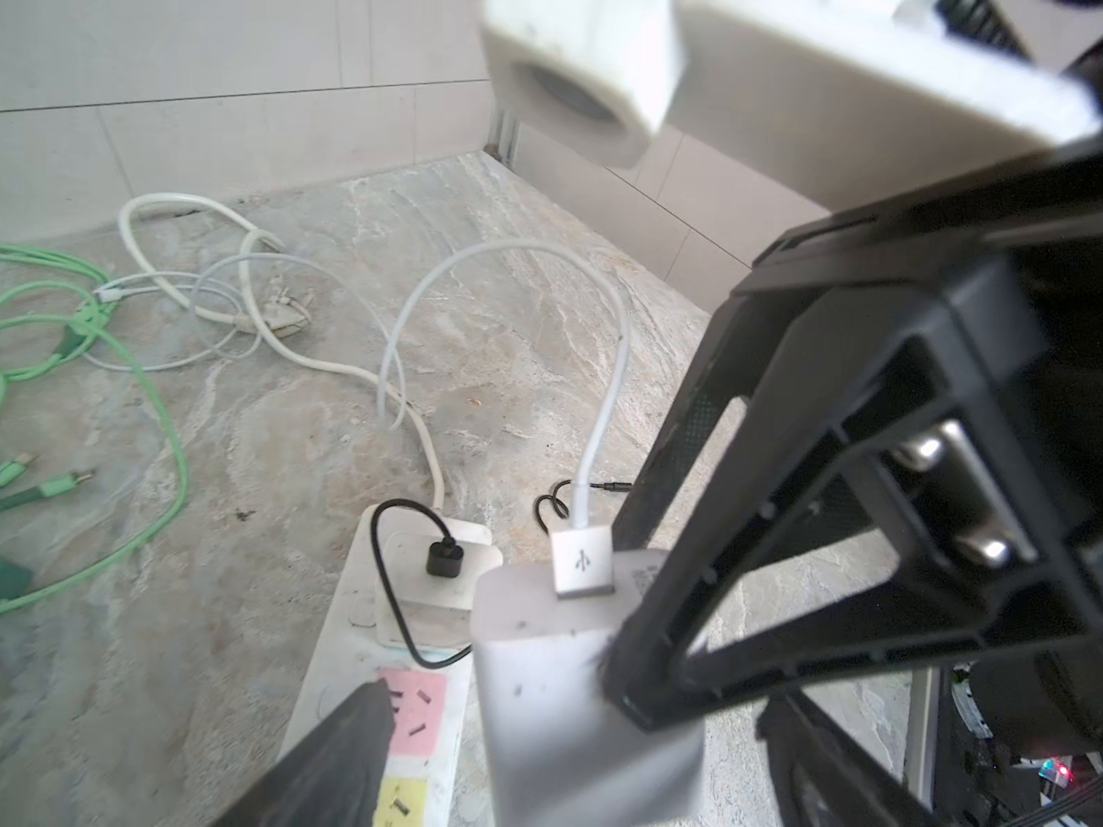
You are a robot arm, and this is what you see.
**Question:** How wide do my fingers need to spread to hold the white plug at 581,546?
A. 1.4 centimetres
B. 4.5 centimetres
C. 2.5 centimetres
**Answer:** A

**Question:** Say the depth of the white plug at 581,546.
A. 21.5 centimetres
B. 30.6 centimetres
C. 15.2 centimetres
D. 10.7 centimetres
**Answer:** D

